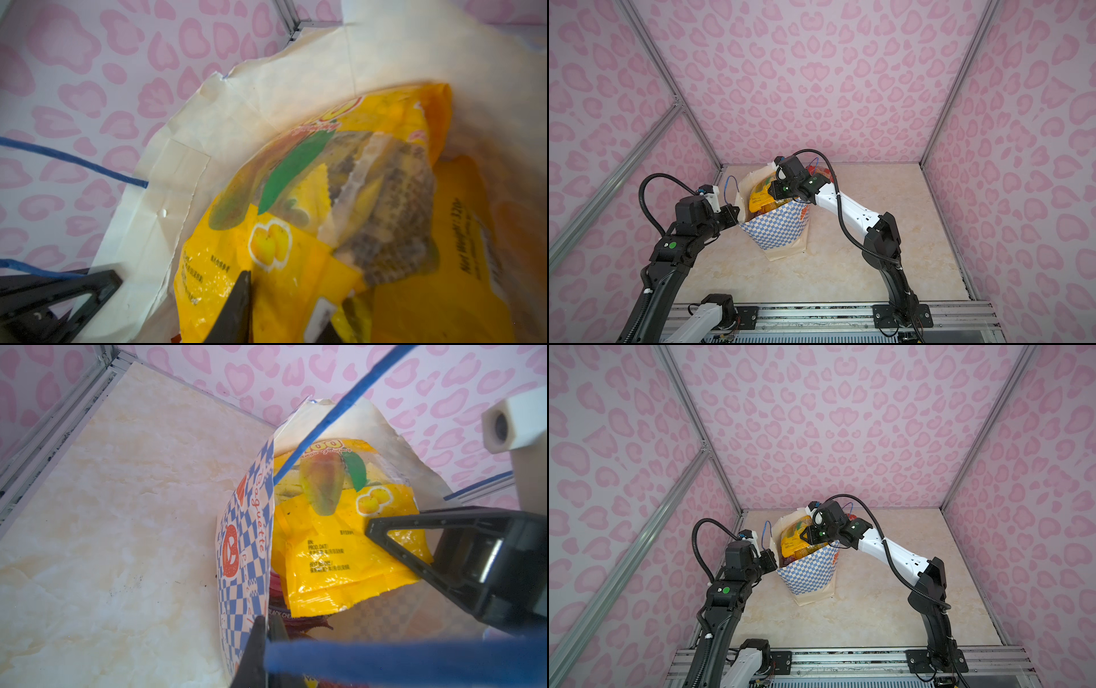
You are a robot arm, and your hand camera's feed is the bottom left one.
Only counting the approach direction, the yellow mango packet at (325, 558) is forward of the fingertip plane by 0.061 meters.
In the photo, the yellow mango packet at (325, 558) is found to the right of the gripper.
